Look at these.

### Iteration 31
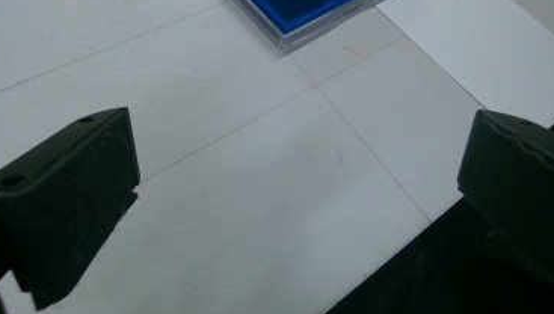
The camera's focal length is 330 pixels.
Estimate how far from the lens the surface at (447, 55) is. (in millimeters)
236 millimetres
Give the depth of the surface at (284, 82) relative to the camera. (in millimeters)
211 millimetres
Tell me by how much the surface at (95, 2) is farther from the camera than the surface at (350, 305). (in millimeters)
59 millimetres

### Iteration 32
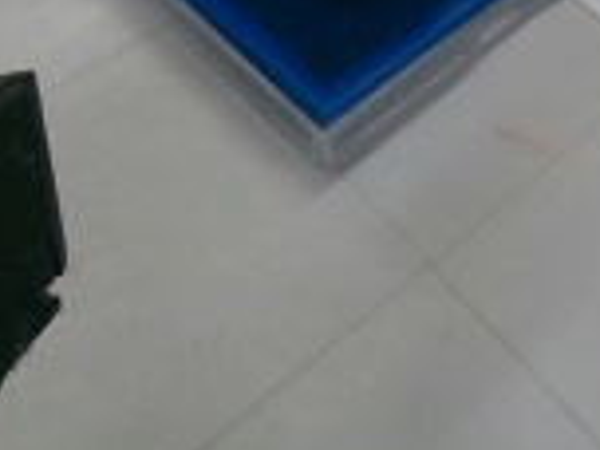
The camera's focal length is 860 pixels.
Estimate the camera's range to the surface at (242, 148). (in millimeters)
208 millimetres
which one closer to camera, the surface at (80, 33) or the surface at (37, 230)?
The surface at (37, 230)
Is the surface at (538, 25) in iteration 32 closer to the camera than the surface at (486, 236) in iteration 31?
No
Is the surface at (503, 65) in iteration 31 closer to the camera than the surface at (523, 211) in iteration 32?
No

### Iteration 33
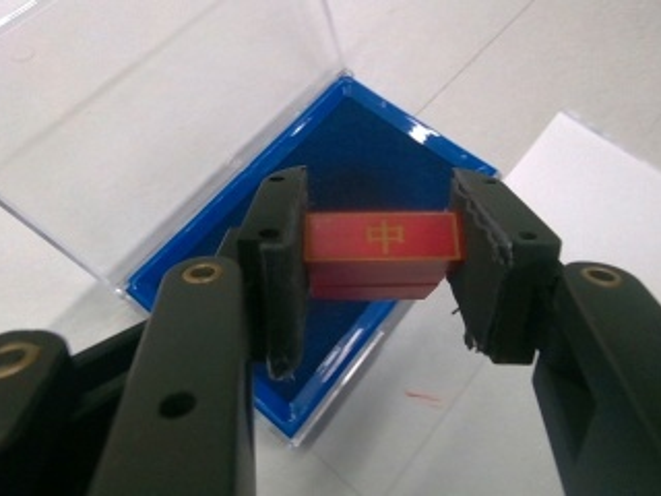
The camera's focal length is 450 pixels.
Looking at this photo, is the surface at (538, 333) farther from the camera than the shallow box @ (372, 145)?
No
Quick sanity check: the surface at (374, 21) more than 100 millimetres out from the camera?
Yes
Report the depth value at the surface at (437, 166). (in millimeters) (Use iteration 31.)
199 millimetres
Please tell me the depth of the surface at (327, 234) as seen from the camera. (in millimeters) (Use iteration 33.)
104 millimetres
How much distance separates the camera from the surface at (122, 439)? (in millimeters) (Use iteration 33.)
49 millimetres
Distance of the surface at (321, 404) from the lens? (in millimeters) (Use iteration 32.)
179 millimetres
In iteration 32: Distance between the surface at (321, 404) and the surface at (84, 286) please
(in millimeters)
57 millimetres
